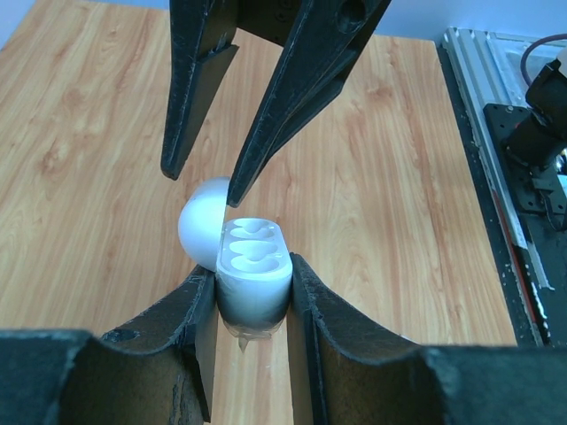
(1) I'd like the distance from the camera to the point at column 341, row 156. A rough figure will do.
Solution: 53 cm
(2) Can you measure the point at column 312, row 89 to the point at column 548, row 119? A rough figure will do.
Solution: 48 cm
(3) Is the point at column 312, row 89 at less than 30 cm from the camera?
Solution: yes
